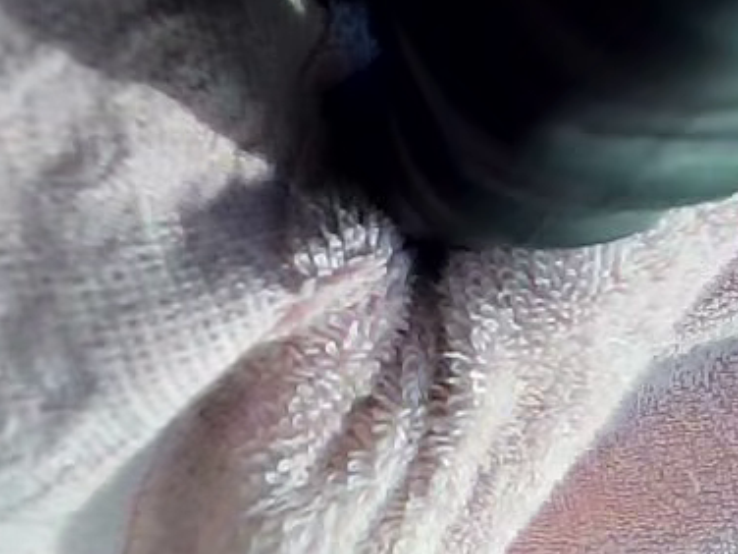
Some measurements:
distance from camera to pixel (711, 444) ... 11.2 cm
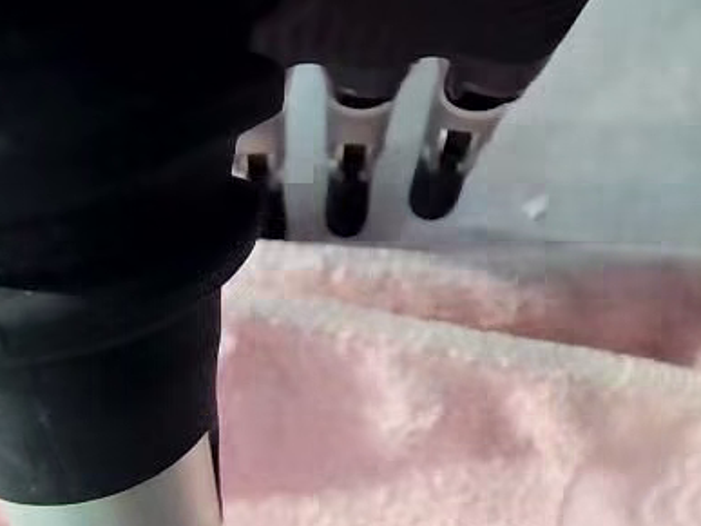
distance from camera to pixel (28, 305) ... 5.5 cm
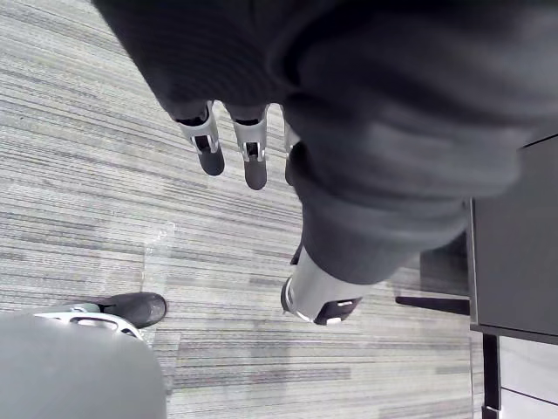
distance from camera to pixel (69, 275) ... 47.7 cm
